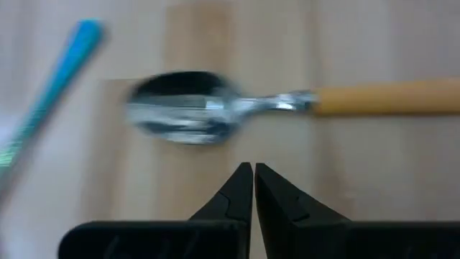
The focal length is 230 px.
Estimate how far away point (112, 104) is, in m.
0.145
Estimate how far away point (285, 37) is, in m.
0.138
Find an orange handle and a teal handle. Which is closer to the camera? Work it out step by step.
Orange handle: pixel (422, 97), depth ~ 11.7 cm
Teal handle: pixel (85, 39), depth ~ 14.9 cm
Comparison: 11.7 < 14.9
Closer to the camera: orange handle
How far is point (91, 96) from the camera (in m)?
0.147
